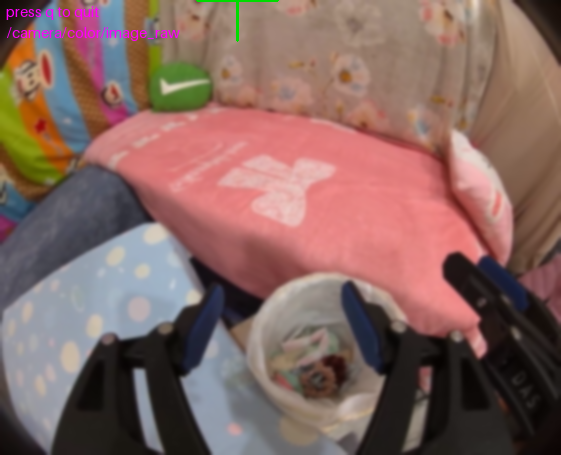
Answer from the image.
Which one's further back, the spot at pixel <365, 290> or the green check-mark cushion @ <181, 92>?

The green check-mark cushion @ <181, 92>

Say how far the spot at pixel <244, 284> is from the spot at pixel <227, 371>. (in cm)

~27.6 cm

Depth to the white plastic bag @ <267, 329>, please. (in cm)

~30.8 cm

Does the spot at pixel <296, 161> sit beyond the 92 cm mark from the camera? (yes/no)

No

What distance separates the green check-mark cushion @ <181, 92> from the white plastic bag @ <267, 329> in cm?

~113.2 cm

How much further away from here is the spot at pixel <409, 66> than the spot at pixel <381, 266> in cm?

~16.4 cm

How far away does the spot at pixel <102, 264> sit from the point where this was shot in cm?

~33.6 cm

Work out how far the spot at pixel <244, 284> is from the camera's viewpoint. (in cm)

~51.2 cm

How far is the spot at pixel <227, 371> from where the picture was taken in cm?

~24.4 cm

